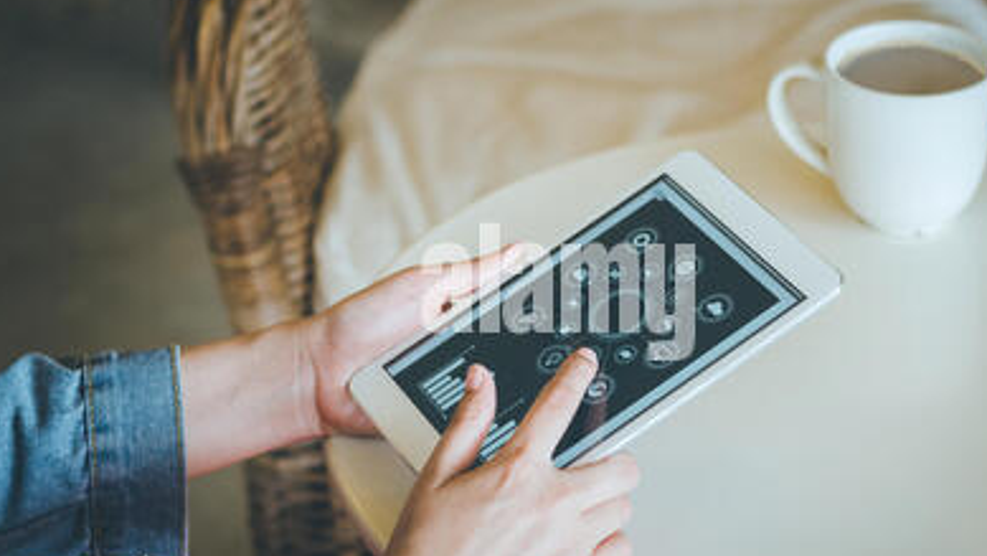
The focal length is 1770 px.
Please tell me the depth of the white tablet located at (x=615, y=305) as seen from the camera. (Unit: cm) Answer: 76.7 cm
Quick one: depth of the white coffee mug in cm? Answer: 78.8 cm
Along the viewing direction, how far away is the surface at (x=361, y=222) in cm? Answer: 112.1 cm
Depth reading at the surface at (x=904, y=402) in cm? Answer: 76.6 cm
Tell me the distance between the camera and the surface at (x=123, y=455). (Unit: cm) Answer: 80.1 cm
Has the surface at (x=676, y=313) got more than 46 cm of space between it and the camera? Yes or no? Answer: yes
